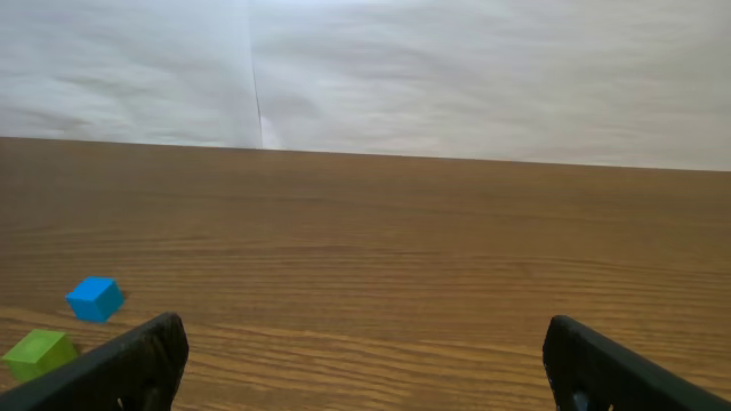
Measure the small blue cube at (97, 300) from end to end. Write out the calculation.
Real size ≈ 3.6 cm
Edges: (82, 283), (110, 315)
Apparent size = √((110 − 82)² + (315 − 283)²) = 43 px
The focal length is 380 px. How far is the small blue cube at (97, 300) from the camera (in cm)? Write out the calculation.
Depth = focal length × real size / apparent size = 380 × 3.6 / 43 = 31.8 cm
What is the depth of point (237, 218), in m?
0.463
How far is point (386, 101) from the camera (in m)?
0.586
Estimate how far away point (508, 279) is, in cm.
37.4
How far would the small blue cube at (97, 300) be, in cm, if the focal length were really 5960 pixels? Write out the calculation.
Depth = focal length × real size / apparent size = 5960 × 3.6 / 43 = 499.0 cm
